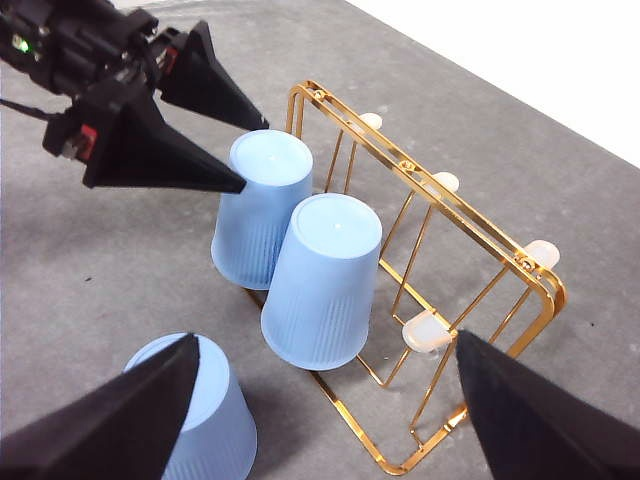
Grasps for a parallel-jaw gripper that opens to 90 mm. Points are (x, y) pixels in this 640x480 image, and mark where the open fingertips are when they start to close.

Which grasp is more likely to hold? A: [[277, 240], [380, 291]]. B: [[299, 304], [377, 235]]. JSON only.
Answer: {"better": "A", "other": "blocked"}

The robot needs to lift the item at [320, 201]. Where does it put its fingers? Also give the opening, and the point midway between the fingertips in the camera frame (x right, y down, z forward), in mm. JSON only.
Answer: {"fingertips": [[263, 256], [390, 281]], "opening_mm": 83, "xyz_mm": [-1, 20, 288]}

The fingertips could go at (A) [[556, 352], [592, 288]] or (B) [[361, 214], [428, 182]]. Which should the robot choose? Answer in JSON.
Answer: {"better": "B", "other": "slips"}

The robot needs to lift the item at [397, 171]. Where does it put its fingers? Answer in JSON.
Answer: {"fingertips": [[365, 191], [394, 177]]}

